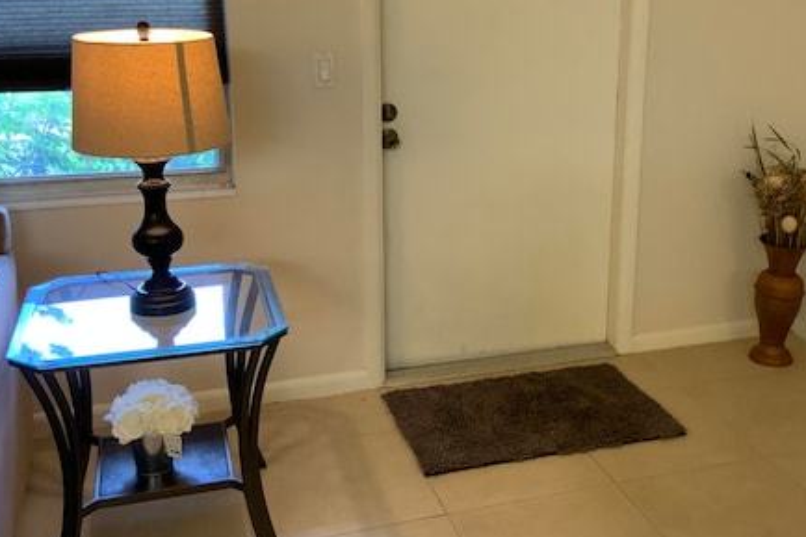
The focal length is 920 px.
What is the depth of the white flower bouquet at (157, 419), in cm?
222.5
